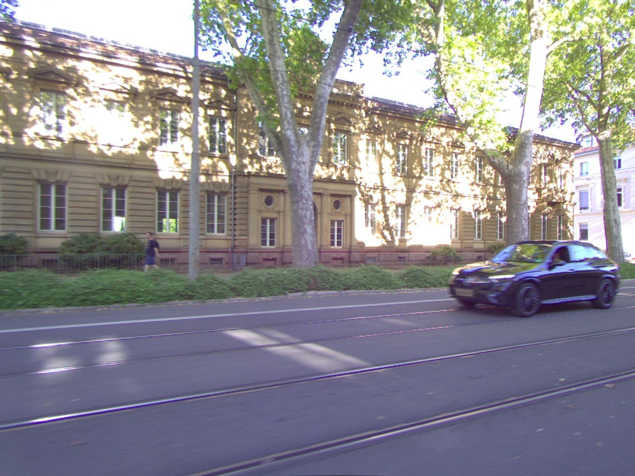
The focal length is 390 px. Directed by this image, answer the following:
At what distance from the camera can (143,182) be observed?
2055 centimetres

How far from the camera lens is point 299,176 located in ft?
40.4

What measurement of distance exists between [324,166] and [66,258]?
1406cm

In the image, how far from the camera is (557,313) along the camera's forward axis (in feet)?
25.7

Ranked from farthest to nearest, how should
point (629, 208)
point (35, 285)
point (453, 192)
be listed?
point (629, 208) > point (453, 192) > point (35, 285)

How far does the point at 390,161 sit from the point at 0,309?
22.9 meters

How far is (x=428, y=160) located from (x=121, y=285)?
94.9 feet

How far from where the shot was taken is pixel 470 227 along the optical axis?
29.9 metres

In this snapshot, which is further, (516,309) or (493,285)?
(493,285)

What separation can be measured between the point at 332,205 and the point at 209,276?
1445cm

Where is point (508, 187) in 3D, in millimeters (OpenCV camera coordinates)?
(8310, -2112, 16562)

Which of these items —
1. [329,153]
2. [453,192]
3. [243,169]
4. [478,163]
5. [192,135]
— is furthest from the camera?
[478,163]

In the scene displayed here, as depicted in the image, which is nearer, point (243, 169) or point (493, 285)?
point (493, 285)

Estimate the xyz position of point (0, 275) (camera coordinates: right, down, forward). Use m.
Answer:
(-7.14, 0.81, 9.26)

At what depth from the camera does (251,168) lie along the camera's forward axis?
2188cm

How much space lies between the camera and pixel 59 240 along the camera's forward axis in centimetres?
1739

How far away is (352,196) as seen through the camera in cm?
2468

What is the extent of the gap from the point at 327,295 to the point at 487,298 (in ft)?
13.7

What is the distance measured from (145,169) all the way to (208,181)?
3137 millimetres

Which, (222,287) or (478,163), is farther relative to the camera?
(478,163)

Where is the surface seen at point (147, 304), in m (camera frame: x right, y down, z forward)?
(-3.72, 1.41, 8.78)

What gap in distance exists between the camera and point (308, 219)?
1263cm

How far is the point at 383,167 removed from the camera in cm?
2676
